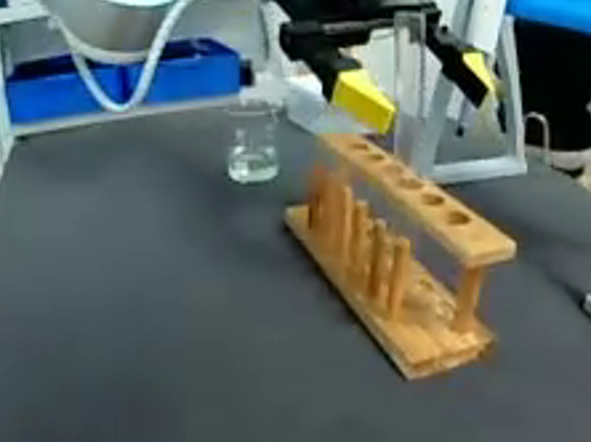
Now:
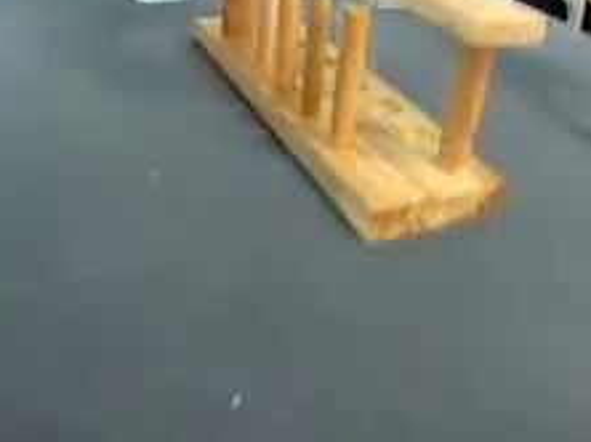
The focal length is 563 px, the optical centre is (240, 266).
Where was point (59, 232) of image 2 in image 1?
[220, 376]
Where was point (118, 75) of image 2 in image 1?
[233, 255]
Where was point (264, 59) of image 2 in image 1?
[341, 253]
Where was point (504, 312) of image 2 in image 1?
[488, 420]
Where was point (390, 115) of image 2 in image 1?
[425, 292]
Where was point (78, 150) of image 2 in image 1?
[219, 317]
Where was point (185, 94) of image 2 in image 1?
[285, 274]
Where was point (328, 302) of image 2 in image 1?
[385, 417]
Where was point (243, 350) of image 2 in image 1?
out of view
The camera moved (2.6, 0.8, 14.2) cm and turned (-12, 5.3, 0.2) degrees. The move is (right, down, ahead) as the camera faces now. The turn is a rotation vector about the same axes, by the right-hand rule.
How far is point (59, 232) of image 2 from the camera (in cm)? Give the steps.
Match in image 1: (220, 376)
Lens distortion: too large to triangulate
Estimated depth ≈ 21.2 cm
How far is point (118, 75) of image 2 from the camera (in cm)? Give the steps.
Match in image 1: (233, 255)
Lens distortion: too large to triangulate
Estimated depth ≈ 32.9 cm
